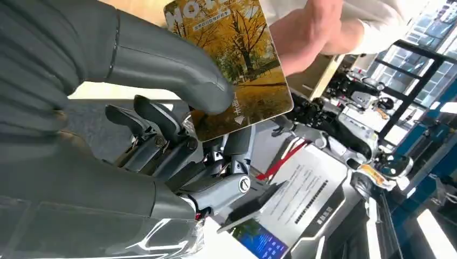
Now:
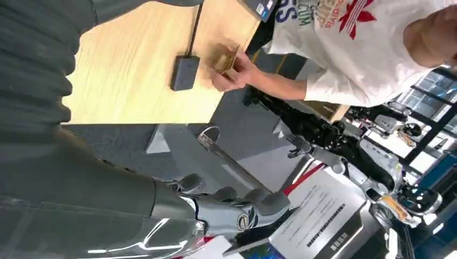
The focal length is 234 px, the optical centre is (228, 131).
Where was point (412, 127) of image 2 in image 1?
[385, 101]
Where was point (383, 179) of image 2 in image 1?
[362, 149]
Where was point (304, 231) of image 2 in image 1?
[291, 209]
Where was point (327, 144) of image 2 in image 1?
[309, 121]
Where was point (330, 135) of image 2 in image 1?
[311, 112]
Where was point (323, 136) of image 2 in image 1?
[304, 114]
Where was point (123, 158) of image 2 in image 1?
[108, 149]
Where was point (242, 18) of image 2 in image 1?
out of view
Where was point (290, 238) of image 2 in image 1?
[278, 217]
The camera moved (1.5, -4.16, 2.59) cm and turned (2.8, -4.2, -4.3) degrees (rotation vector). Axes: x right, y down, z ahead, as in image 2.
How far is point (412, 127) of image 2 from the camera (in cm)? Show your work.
Match in image 1: (385, 101)
Lens distortion: small
With the camera's turn undone = (385, 101) rotated by (-2.8, 4.2, 4.3) degrees = (412, 124)
Disparity in y = 124 − 127 = -3 px, too small to triangulate
Depth ≈ 360.4 cm
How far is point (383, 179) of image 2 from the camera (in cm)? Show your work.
Match in image 1: (362, 149)
Lens distortion: small
With the camera's turn undone = (362, 149) rotated by (-2.8, 4.2, 4.3) degrees = (384, 173)
Disparity in y = 173 − 179 = -6 px, too small to triangulate
Depth ≈ 164.5 cm
